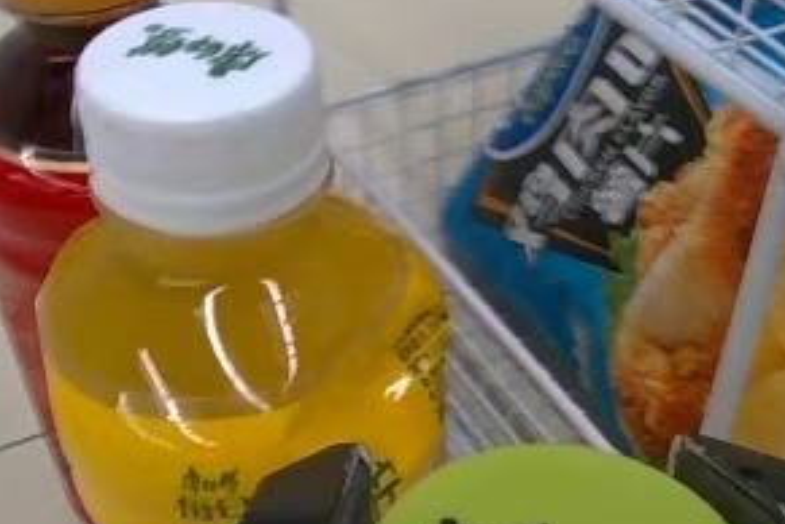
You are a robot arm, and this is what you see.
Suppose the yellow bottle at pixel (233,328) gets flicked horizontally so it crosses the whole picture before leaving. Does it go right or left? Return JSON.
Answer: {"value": "right"}
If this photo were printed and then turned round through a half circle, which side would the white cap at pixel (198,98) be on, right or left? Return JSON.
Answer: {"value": "right"}
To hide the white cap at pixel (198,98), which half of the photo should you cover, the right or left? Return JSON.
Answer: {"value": "left"}
